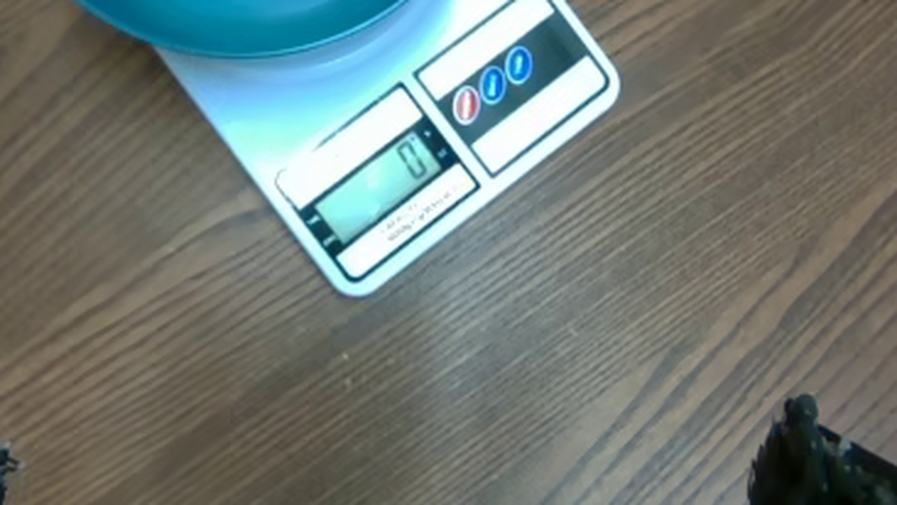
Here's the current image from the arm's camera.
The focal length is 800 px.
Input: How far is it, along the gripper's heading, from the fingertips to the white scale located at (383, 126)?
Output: 9.5 inches
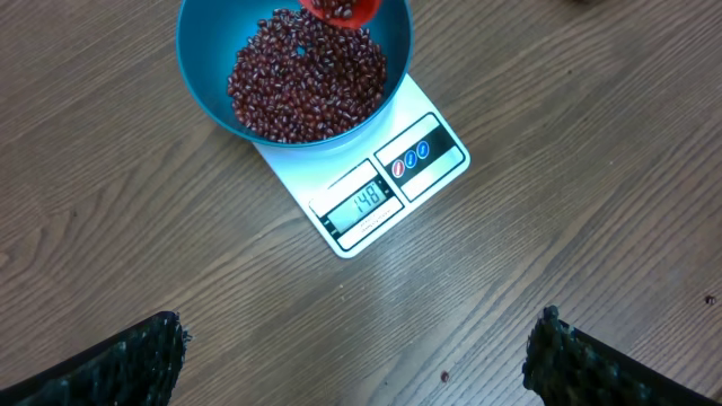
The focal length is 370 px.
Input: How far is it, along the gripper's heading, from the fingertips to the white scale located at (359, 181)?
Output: 9.2 inches
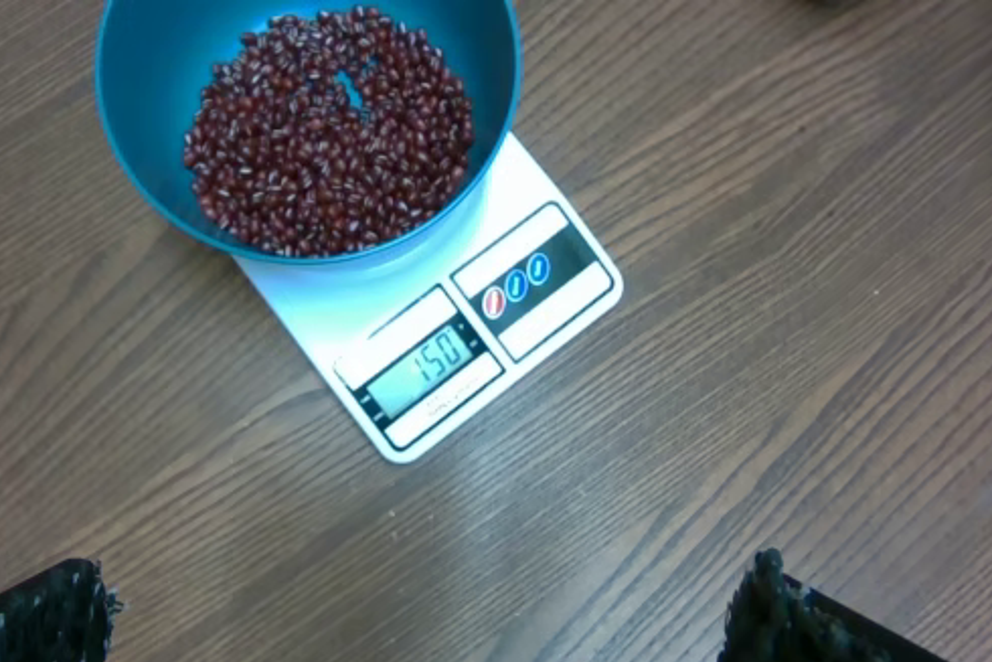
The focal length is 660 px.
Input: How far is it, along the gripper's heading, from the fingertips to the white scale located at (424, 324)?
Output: 9.2 inches
